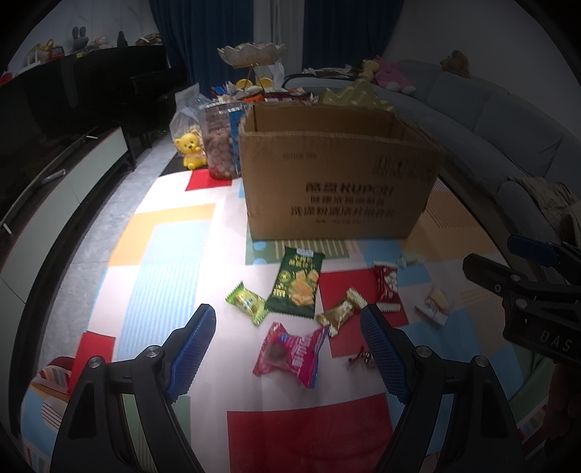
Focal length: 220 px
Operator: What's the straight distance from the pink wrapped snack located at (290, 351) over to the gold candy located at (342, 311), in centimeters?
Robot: About 7.7 centimeters.
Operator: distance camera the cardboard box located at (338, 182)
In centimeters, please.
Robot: About 22.6 centimeters.
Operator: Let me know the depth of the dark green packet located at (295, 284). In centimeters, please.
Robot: About 24.3 centimeters.
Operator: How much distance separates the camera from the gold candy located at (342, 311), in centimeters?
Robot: About 21.8 centimeters.
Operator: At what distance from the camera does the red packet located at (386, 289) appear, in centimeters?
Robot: About 22.6 centimeters.
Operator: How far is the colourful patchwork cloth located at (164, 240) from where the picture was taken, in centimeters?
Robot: About 30.2 centimeters.
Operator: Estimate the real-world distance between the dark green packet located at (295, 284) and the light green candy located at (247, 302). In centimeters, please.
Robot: About 5.6 centimeters.
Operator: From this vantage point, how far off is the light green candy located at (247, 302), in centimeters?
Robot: About 22.3 centimeters.
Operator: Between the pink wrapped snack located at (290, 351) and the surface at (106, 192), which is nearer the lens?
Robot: The pink wrapped snack located at (290, 351).
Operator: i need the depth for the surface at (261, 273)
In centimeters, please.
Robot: About 26.5 centimeters.
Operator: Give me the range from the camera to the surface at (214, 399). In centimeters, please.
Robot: About 16.5 centimeters.
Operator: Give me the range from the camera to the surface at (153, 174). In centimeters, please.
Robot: About 129.0 centimeters.
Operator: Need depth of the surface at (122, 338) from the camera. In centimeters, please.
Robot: About 19.6 centimeters.
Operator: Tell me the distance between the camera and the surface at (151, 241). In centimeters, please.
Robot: About 30.2 centimeters.
